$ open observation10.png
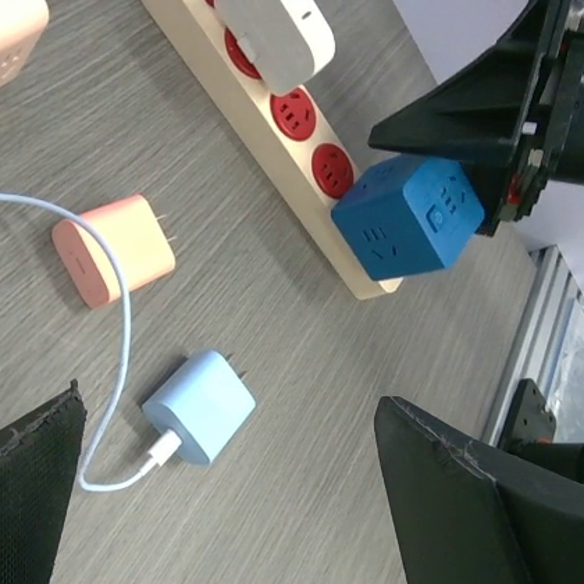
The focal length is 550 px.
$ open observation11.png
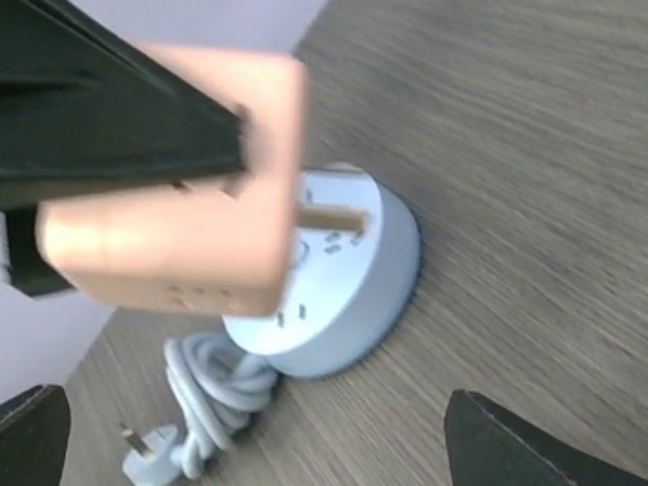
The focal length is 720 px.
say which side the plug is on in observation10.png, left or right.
left
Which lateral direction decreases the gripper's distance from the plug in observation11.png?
left
